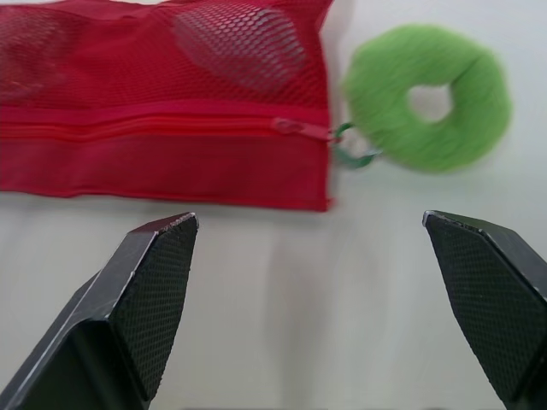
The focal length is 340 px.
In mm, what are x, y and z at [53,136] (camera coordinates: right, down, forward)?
(-122, -38, 180)

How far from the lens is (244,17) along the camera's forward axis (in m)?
0.185

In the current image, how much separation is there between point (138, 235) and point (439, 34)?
0.148 metres

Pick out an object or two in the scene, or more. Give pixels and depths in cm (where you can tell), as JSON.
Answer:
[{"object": "green ring", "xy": [427, 97]}, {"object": "small clip", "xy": [353, 155], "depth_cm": 15.8}]

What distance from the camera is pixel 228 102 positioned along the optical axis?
170 millimetres

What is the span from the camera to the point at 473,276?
7.7 cm

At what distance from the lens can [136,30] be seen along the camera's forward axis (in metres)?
0.211

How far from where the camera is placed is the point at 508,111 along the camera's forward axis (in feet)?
0.484

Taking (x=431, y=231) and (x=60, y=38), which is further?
(x=60, y=38)

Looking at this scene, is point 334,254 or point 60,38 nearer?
point 334,254

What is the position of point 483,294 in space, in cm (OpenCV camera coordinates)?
(4.6, 2.0, 7.3)

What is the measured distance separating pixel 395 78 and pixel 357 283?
91 millimetres

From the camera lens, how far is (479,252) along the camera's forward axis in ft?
0.242

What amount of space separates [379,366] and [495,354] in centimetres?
5.3

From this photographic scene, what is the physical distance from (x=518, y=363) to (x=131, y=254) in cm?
7.9

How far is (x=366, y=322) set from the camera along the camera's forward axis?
0.122 m

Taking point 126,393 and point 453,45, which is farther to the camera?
point 453,45

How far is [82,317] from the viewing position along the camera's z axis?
56mm
